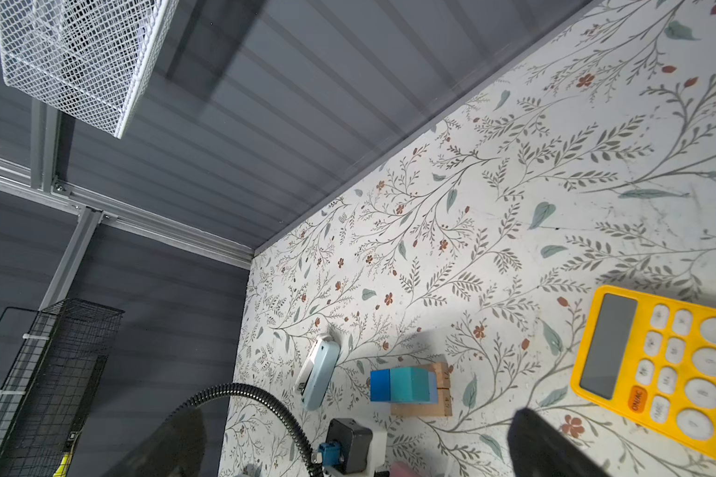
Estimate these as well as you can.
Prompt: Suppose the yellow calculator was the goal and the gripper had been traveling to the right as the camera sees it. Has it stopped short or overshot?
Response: Stopped short

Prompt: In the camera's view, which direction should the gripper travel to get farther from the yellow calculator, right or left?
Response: Left

